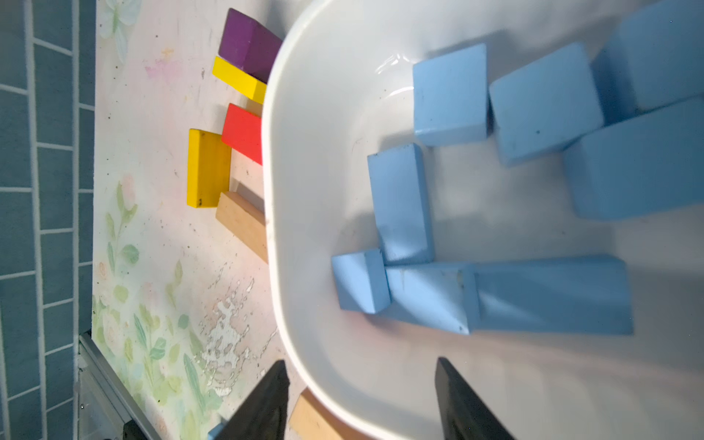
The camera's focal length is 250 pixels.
(1) Turn the photo upside down with a half-turn. Is the blue block at (x=546, y=107) then to the left or right of the blue brick at (x=397, y=170)?
[A] right
[B] left
Solution: [B] left
(2) Which should a helper touch first if told to work through the objects from left to right in this photo, the blue brick at (x=397, y=170) or the blue block at (x=546, y=107)?
[A] the blue block
[B] the blue brick
Solution: [B] the blue brick
